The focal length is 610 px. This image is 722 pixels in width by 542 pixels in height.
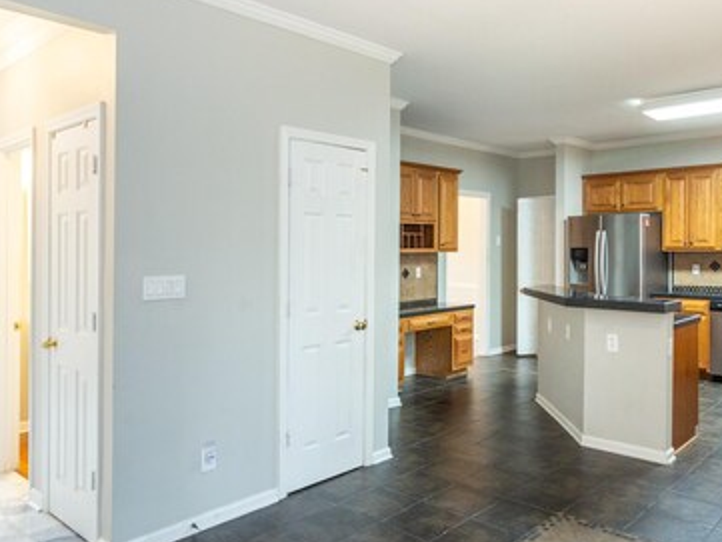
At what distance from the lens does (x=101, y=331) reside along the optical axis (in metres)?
3.06

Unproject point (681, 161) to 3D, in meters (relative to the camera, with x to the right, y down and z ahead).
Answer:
(3.76, -1.29, 6.72)

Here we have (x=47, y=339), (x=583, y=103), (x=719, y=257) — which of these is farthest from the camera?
(x=719, y=257)

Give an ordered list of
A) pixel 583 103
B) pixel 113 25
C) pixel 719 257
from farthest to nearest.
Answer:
pixel 719 257
pixel 583 103
pixel 113 25

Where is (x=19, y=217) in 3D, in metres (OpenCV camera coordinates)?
(-2.19, -0.35, 4.24)

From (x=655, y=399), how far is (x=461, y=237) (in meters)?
4.65

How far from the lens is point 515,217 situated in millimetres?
8272

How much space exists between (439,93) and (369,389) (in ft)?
8.78

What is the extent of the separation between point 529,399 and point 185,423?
3566 mm

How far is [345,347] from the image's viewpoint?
13.0ft

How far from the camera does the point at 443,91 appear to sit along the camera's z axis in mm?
5160

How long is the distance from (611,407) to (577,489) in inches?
33.8

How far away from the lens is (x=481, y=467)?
3938mm

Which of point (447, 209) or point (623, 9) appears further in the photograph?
point (447, 209)

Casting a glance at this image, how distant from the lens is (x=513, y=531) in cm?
301

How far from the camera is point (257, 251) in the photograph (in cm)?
346

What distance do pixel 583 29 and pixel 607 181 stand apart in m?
3.96

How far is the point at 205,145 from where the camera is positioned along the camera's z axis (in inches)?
127

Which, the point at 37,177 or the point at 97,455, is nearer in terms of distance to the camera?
the point at 97,455

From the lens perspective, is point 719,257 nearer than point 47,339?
No

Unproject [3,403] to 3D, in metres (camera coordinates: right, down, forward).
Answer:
(-2.27, 0.85, 4.20)

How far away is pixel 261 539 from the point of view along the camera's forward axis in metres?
3.11

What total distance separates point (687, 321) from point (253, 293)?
2.92 m
